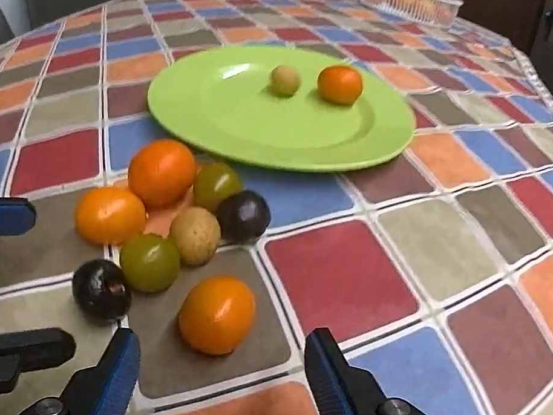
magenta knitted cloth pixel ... Not found
